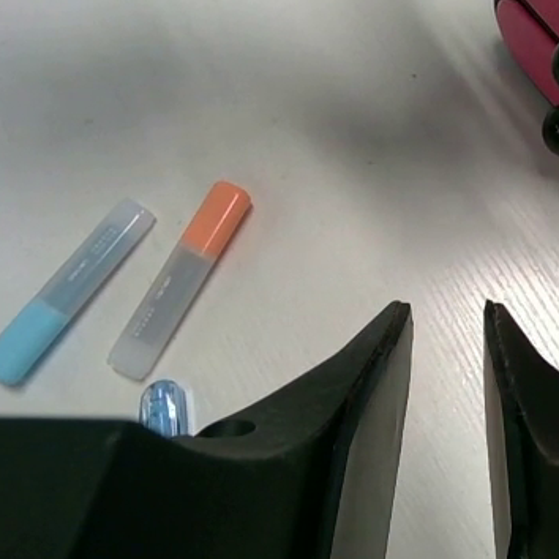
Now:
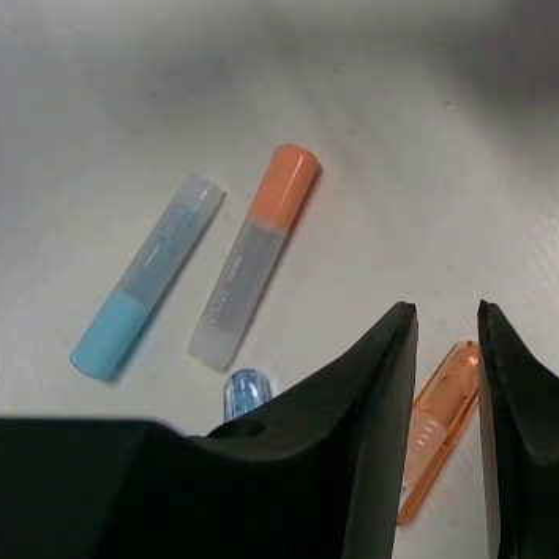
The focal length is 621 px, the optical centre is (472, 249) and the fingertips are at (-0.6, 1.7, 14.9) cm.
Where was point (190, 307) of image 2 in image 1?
[110, 320]
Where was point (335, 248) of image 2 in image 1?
[259, 277]
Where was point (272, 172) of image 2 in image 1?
[207, 205]
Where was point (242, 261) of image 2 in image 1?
[171, 281]
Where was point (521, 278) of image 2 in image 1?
[422, 315]
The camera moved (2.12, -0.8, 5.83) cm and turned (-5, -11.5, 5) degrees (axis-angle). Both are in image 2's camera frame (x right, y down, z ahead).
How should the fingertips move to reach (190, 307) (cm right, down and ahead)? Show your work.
Same point in image 1: (110, 320)
Lens distortion: small
Without the rotation = (110, 320) rotated by (5, 11.5, -5) degrees = (268, 285)
Disparity in x = 268 - 190 = 78 px
Pixels from centre = 268 - 472 = -204 px
Depth = (focal length · move right - pixels from centre · move ahead) / disparity = (621 · 2.12 - (-204) · 5.83) / 78 = (1316.52 - (-1189.32)) / 78 = 2505.84 / 78 = 32.1 cm
Right of the camera ≈ -14.8 cm
Down from the camera ≈ 3.0 cm
Offset = (right, down, depth) - fingertips = (-14.8, 3.0, 32.1) - (-0.6, 1.7, 14.9) = (-14.2, 1.3, 17.2) cm
Between the fingers? no
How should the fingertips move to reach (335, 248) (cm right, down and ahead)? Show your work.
Same point in image 1: (259, 277)
Lens distortion: small
Without the rotation = (259, 277) rotated by (5, 11.5, -5) degrees = (392, 235)
Disparity in x = 392 - 335 = 57 px
Pixels from centre = 392 - 472 = -80 px
Depth = (focal length · move right - pixels from centre · move ahead) / disparity = (621 · 2.12 - (-80) · 5.83) / 57 = (1316.52 - (-466.4)) / 57 = 1782.92 / 57 = 31.3 cm
Right of the camera = (x - centre x) · depth / focal length = (335 - 472) · 31.3 / 621 = -6.9 cm
Down from the camera = (y - centre y) · depth / focal length = (248 - 249) · 31.3 / 621 = -0.1 cm
Offset = (right, down, depth) - fingertips = (-6.9, -0.1, 31.3) - (-0.6, 1.7, 14.9) = (-6.3, -1.8, 16.4) cm
Between the fingers? no
